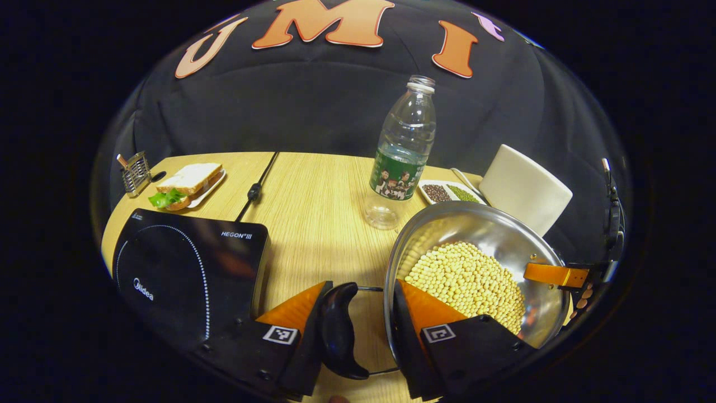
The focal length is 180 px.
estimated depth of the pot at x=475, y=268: 19 cm.
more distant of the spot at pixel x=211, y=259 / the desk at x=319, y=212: The desk at x=319, y=212.
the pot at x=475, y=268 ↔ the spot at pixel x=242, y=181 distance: 43 cm.
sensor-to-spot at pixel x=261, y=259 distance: 14 cm.
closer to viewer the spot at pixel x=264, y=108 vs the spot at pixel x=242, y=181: The spot at pixel x=242, y=181.
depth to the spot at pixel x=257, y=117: 38 cm.
